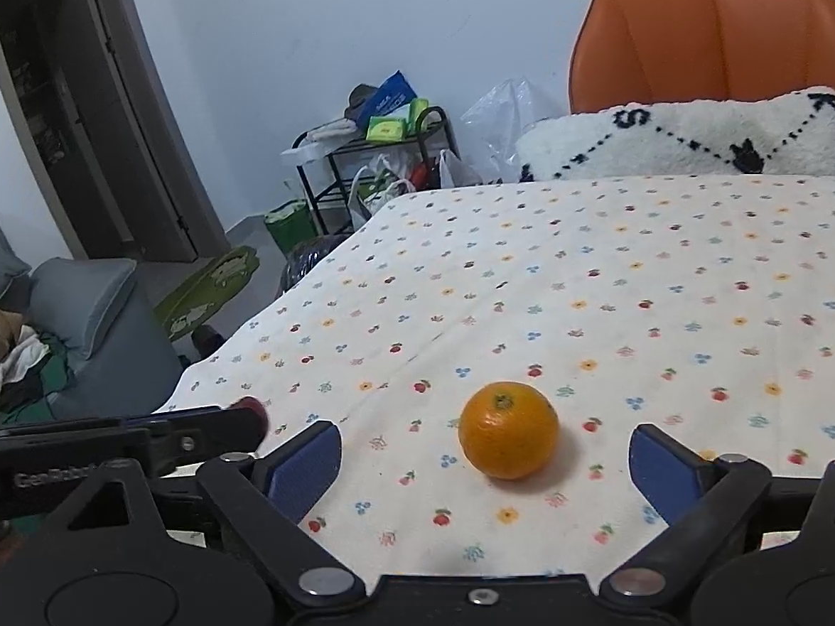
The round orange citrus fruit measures 3.9 centimetres across.
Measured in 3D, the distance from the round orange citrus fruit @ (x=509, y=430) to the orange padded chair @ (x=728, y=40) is 75.5 centimetres.
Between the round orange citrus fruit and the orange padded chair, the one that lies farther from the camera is the orange padded chair.
